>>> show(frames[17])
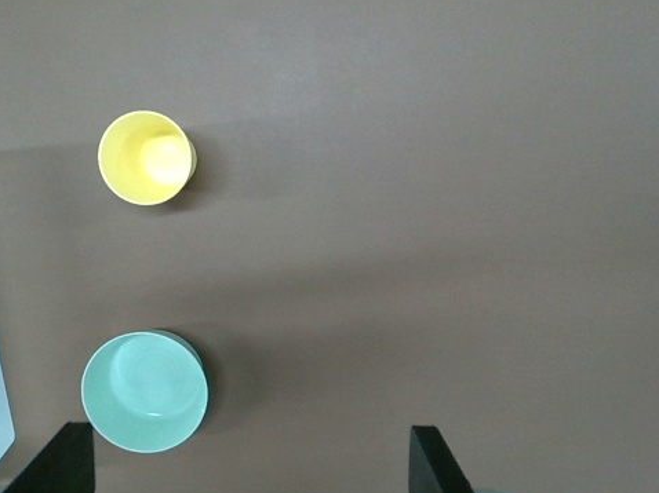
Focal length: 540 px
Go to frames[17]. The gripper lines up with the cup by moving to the left.
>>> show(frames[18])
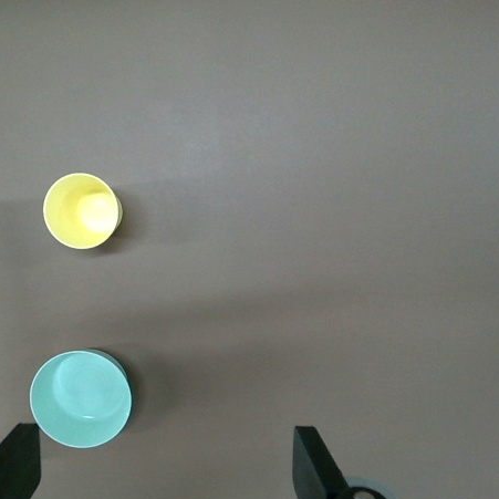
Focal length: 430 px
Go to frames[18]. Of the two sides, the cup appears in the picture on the left.
